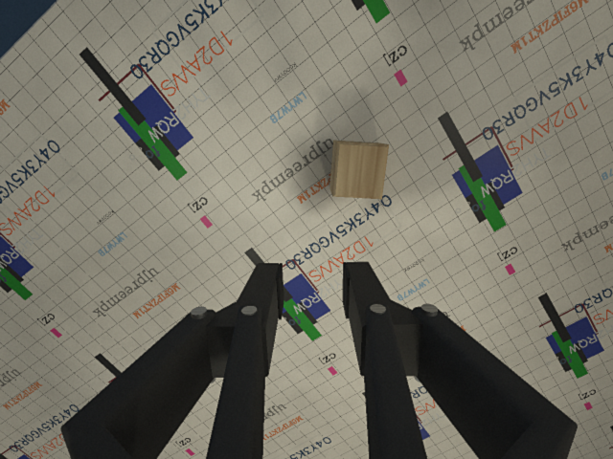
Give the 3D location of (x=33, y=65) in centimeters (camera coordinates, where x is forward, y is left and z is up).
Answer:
(18.4, 16.1, 9.7)

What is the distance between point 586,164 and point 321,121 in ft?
0.564

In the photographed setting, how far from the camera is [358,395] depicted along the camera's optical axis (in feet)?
0.844

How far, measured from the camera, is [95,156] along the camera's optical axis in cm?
20.0

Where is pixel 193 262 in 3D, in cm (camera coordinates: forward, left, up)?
(22.2, 8.0, -2.3)

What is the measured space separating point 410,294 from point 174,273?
6.74 inches

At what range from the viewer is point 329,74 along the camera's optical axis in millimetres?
185

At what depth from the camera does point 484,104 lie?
189mm

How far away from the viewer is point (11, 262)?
0.222 meters

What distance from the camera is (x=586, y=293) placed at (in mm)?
228

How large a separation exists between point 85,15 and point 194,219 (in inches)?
5.07

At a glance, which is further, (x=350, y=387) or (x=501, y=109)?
(x=350, y=387)

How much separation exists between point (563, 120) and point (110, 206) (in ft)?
0.965

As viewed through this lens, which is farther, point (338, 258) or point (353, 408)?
point (353, 408)

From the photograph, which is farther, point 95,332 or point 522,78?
point 95,332

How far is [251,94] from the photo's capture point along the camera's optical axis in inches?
7.41

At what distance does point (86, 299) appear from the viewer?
0.231 metres

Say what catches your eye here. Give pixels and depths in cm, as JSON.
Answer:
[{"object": "block", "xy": [358, 169], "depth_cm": 17.3}]
